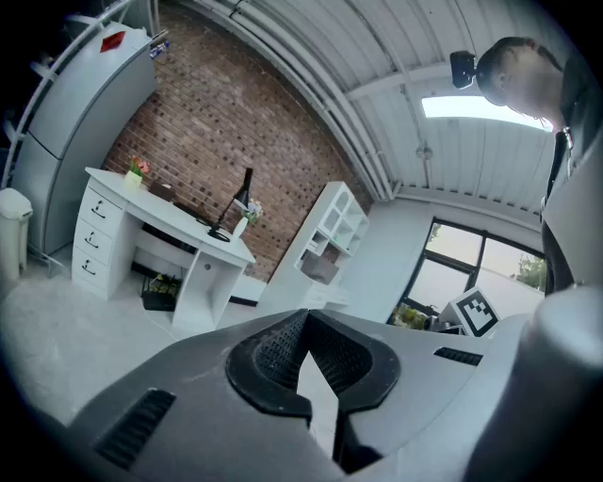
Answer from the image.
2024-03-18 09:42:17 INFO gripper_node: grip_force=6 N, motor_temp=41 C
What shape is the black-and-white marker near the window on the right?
Square
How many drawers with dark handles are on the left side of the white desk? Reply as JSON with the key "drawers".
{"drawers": 3}
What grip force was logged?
The logged grip force was 6 N.
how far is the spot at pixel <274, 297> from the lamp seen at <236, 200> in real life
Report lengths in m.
1.12
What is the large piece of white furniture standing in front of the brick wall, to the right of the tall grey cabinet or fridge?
A desk
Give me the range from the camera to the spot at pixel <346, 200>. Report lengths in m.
1.71
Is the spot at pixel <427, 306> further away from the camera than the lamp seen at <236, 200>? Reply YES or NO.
YES
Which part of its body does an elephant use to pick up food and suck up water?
An elephant uses its trunk to pick up food and suck up water.
